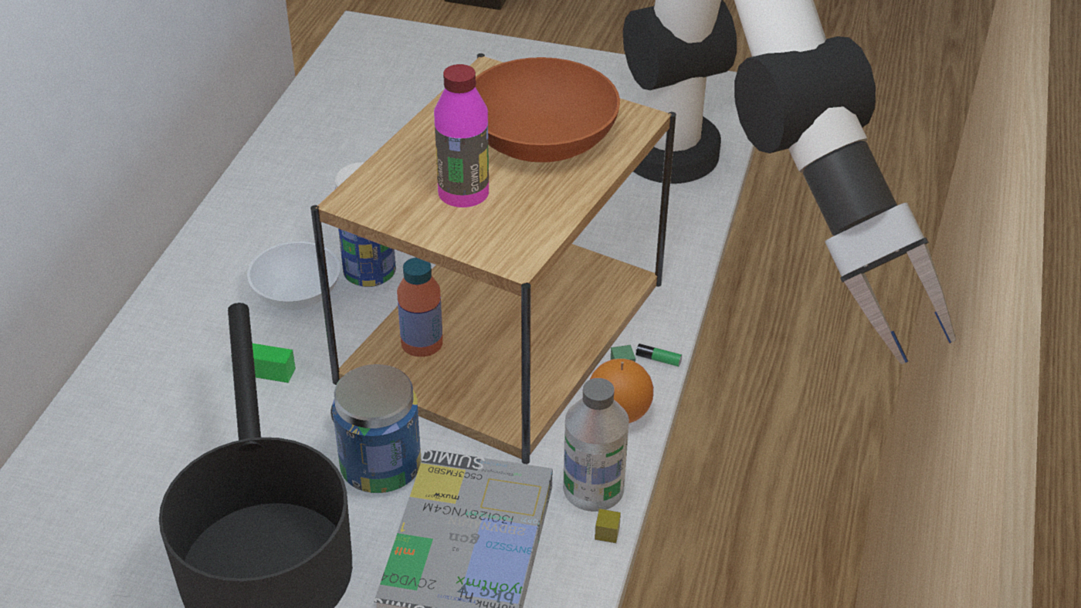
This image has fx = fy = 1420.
Operator: Check whether the distance from the camera to the surface at [562, 270] is below 0.7 m. Yes or no?
Robot: no
Operator: What is the true 3D distance from the surface at [817, 228] to the battery at [659, 355]? No need to be exact. Tell me briefly.
Robot: They're about 1.6 m apart.
Operator: What's the z-distance of the bottle at [419, 309] from the camera? No need to be exact. Tell me briefly.
Robot: Roughly 1.5 m.
